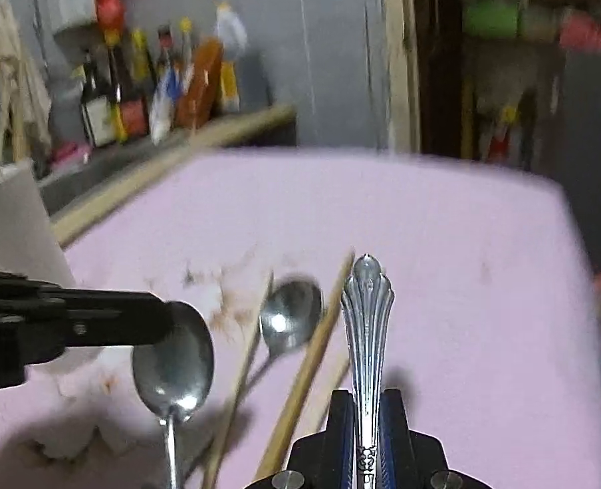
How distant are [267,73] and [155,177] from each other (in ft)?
1.391

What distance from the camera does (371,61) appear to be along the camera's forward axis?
2.454 ft

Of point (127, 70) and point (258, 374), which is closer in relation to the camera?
point (258, 374)

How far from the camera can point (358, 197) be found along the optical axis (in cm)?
37.0

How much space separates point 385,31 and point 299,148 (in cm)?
32.7

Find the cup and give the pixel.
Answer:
(1, 224)

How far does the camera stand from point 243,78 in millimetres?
787

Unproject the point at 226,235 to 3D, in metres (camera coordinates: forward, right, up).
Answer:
(0.349, -0.064, 0.009)

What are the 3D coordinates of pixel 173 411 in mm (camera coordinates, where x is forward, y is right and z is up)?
(152, -54, -66)

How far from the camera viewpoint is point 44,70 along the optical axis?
2.648 feet

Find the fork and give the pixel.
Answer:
[365, 357]

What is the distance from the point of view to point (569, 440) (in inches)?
5.15

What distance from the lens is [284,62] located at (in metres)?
0.823

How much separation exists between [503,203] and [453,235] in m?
0.079

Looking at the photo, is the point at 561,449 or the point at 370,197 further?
the point at 370,197

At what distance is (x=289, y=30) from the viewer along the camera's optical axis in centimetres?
78.3

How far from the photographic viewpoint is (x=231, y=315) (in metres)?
0.256

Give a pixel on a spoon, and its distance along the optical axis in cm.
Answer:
(173,364), 15.7 cm

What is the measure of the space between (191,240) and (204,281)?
7.3 cm

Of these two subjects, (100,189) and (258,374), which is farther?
(100,189)
